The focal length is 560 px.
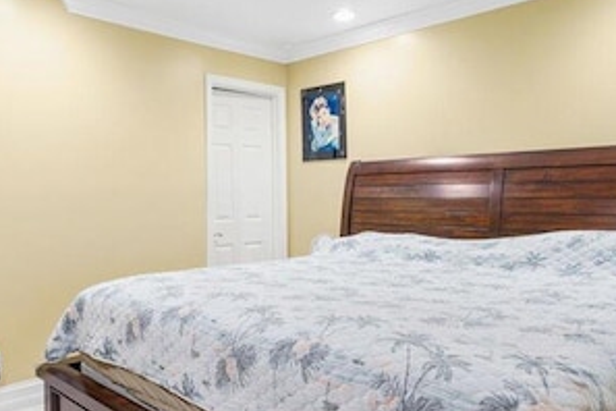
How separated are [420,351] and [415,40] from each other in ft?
10.6

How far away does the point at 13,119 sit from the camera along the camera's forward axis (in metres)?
3.23

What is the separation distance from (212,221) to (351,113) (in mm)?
1428

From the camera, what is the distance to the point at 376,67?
445cm

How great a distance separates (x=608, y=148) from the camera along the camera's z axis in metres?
3.37

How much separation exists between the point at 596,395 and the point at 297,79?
4.08m

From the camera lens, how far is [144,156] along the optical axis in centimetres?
397

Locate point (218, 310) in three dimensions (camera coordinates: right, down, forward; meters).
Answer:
(-0.32, 0.36, 1.92)

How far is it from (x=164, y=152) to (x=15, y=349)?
1.69 metres

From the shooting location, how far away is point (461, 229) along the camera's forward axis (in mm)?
3770

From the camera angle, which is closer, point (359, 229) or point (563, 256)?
point (563, 256)

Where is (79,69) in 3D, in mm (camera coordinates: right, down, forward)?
(-1529, -907, 3567)

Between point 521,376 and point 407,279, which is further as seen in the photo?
point 407,279

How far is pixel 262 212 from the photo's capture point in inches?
193

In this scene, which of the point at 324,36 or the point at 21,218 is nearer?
the point at 21,218

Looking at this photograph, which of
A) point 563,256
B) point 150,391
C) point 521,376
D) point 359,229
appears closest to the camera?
point 521,376

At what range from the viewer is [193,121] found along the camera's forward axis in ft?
14.1

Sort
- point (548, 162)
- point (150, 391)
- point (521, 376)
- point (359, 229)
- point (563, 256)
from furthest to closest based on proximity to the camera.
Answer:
point (359, 229) → point (548, 162) → point (563, 256) → point (150, 391) → point (521, 376)

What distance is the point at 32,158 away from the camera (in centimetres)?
333

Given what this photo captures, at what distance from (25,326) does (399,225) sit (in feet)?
8.46

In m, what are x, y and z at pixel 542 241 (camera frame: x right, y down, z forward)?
(1.21, 0.19, 3.12)

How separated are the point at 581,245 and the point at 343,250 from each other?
4.60 ft

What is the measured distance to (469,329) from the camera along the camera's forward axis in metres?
1.68
